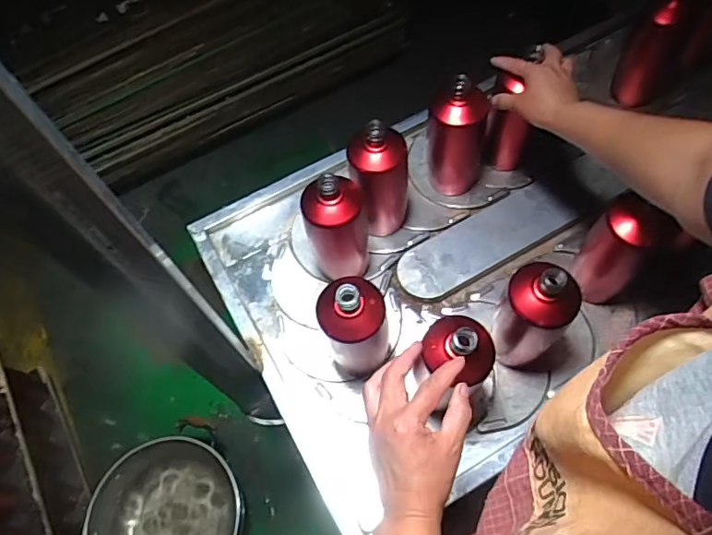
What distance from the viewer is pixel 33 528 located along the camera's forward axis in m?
1.003

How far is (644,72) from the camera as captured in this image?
2.808 feet

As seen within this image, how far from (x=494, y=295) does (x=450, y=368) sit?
309 mm

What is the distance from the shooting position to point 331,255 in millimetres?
750

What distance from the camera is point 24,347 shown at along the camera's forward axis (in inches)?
60.44

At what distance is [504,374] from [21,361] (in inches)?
56.85

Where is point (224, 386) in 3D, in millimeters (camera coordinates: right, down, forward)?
(-342, 308, 1384)

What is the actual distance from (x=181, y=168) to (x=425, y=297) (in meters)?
1.216

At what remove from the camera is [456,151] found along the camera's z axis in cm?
78.4

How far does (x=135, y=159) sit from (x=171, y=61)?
12.85 inches

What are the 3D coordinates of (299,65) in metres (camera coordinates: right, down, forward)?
(-0.178, -0.635, 1.669)

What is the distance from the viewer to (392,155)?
67.6 centimetres

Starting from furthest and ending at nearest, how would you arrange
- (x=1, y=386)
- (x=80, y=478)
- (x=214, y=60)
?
(x=214, y=60) → (x=80, y=478) → (x=1, y=386)

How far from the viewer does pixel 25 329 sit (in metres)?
1.504

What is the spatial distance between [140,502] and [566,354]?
1.000m

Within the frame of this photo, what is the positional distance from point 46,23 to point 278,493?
131.5 cm

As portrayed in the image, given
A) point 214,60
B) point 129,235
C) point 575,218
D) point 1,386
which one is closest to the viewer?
point 129,235

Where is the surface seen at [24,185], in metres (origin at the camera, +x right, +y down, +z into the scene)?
(-0.205, -0.050, 0.329)

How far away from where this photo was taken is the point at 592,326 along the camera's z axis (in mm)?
731

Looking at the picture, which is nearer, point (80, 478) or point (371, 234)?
point (371, 234)

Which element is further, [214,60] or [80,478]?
[214,60]

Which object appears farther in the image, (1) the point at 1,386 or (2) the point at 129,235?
(1) the point at 1,386

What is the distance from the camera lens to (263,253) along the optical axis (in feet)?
2.734
